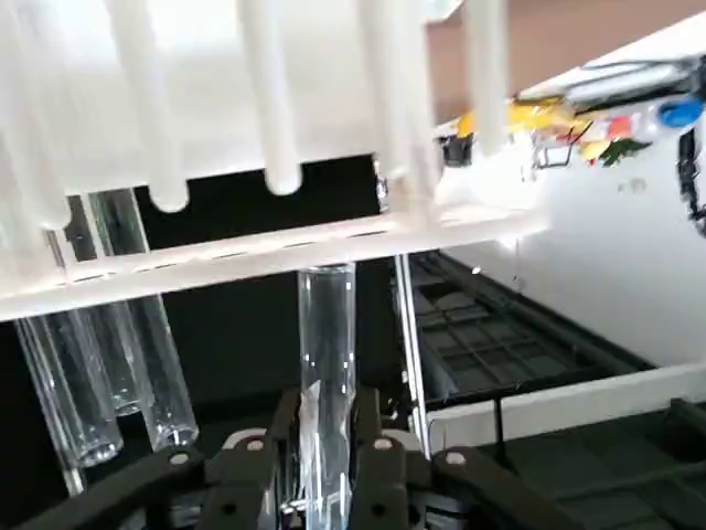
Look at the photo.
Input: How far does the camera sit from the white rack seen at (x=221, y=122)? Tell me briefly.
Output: Along the camera's viewing axis, the white rack seen at (x=221, y=122) is 138 millimetres out.
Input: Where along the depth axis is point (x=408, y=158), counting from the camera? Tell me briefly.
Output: From the viewpoint of this photo, point (x=408, y=158) is 112 millimetres away.
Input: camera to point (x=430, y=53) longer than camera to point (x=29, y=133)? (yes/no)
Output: yes
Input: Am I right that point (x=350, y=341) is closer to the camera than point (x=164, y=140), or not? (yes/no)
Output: no
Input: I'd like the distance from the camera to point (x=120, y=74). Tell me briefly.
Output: Measured from the camera, point (x=120, y=74) is 138 millimetres away.
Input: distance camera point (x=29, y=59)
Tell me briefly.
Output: Point (x=29, y=59) sits 131 millimetres from the camera.
